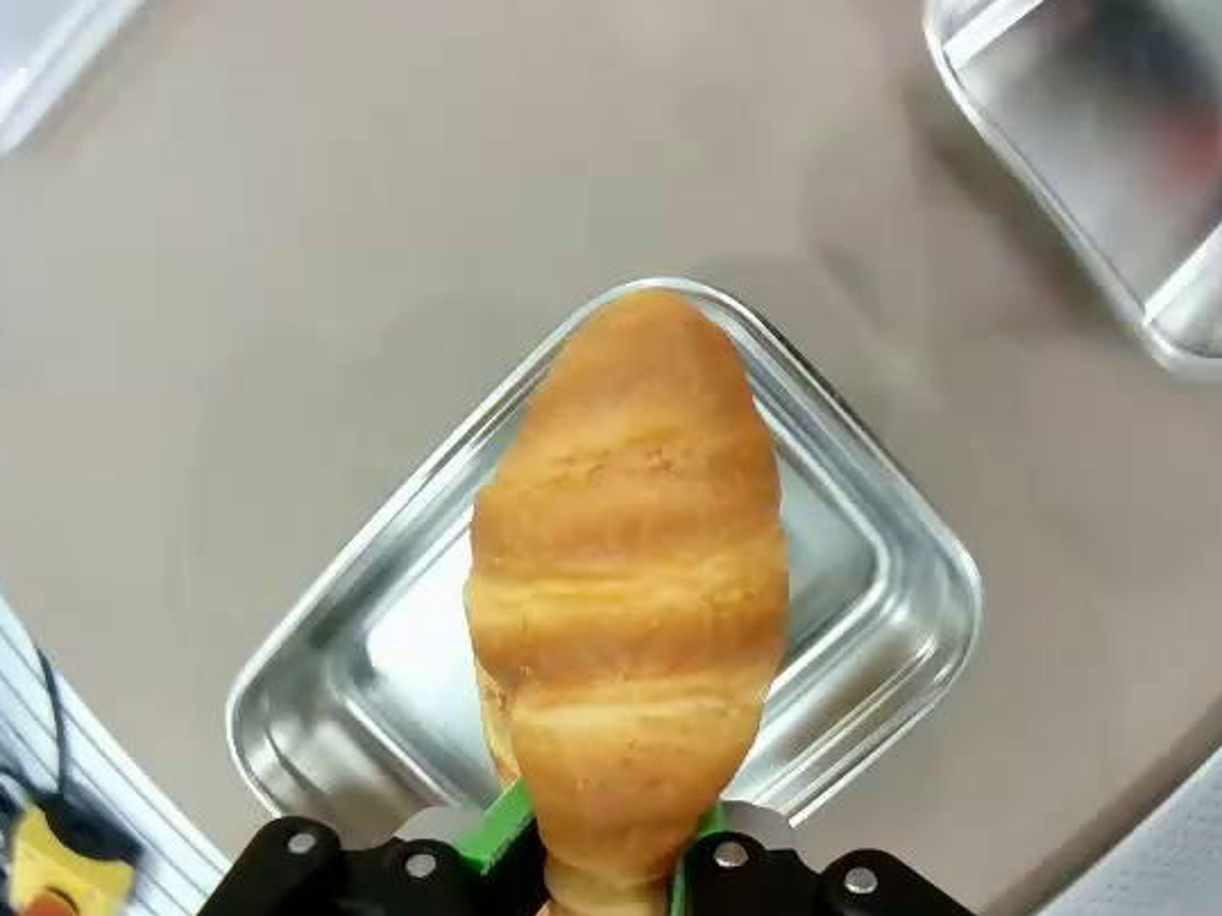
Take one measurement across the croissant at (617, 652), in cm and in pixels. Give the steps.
Real size ≈ 4.3 cm
Edges: (477, 652), (781, 652)
Apparent size = 781 - 477 = 304 px
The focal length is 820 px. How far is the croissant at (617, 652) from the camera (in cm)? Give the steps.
Depth = focal length × real size / apparent size = 820 × 4.3 / 304 = 11.6 cm
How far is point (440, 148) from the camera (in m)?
0.22
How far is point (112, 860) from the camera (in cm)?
42.4
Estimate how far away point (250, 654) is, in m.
0.26
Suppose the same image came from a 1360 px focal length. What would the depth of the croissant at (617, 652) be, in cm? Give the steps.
Depth = focal length × real size / apparent size = 1360 × 4.3 / 304 = 19.2 cm
